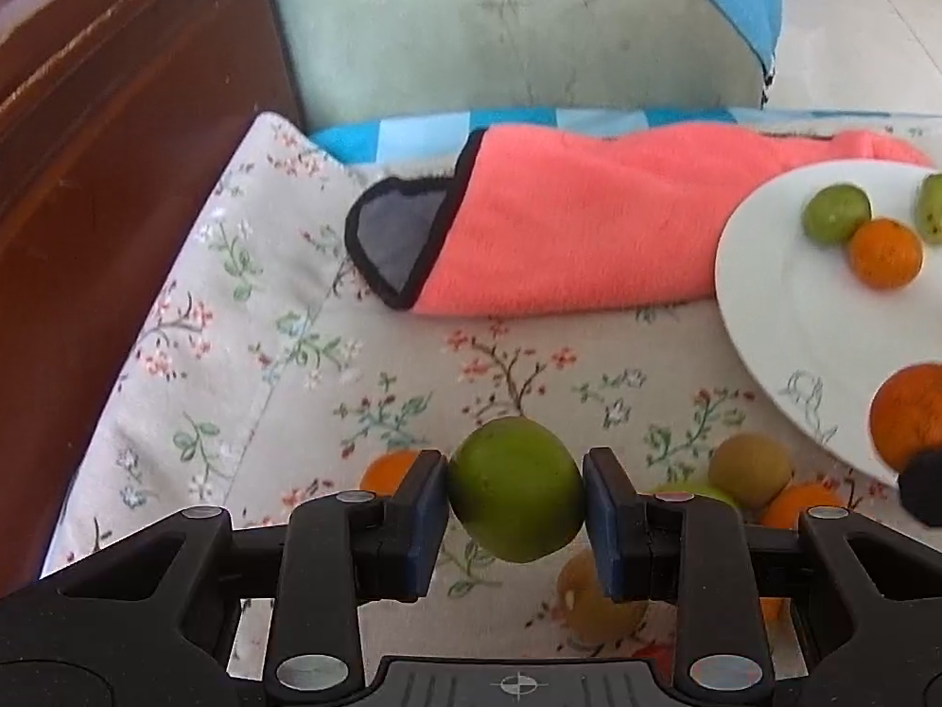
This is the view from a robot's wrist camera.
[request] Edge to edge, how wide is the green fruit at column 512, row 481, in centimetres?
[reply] Around 2.7 centimetres.
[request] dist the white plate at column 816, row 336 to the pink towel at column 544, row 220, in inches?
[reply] Around 5.0 inches.
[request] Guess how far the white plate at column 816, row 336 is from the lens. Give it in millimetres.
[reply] Around 277 millimetres.
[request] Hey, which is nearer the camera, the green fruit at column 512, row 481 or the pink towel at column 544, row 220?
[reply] The green fruit.
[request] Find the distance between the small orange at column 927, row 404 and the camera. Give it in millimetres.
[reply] Around 144 millimetres.
